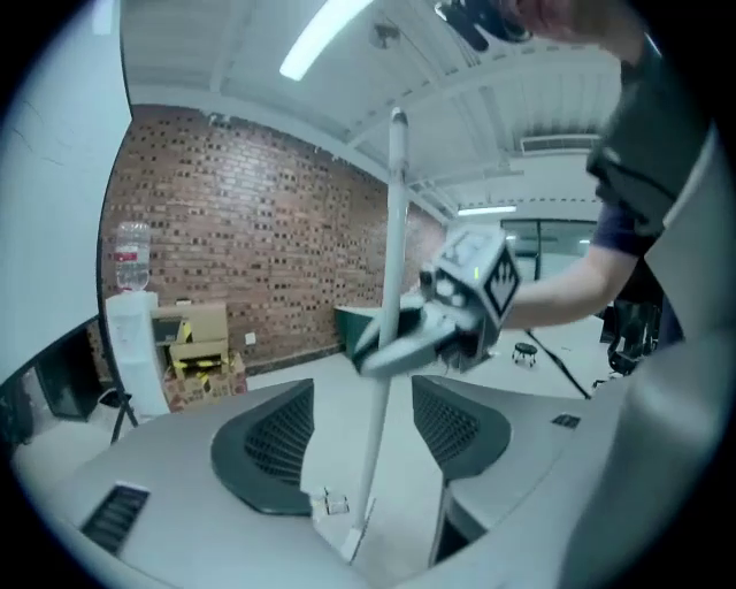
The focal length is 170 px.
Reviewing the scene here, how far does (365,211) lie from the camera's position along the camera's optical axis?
2.309m

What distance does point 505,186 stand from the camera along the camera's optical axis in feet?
8.141

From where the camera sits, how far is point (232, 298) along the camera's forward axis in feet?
4.355

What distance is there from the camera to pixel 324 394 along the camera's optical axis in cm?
135.5

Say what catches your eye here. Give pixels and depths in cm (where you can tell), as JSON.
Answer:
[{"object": "brick wall", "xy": [252, 230], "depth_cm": 138.9}, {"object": "bottle", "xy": [130, 255]}]

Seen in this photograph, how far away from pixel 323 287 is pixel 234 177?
1444mm

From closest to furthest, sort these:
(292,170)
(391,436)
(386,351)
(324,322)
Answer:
(386,351) < (391,436) < (292,170) < (324,322)

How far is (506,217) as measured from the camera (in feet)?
10.780

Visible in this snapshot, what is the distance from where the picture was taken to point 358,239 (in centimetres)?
228.5

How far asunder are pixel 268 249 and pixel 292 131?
4.467 feet

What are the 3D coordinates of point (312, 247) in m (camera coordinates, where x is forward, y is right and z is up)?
(1.835, -0.542, 0.423)

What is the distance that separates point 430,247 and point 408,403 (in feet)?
10.977

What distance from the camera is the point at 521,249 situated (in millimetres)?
3121

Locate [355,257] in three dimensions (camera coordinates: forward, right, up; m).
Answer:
(2.280, -0.079, 0.392)

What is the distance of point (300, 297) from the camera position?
1.795 m

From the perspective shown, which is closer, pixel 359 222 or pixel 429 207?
pixel 359 222

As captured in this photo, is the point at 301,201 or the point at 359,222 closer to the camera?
the point at 301,201

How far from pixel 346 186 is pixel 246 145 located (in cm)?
124.8
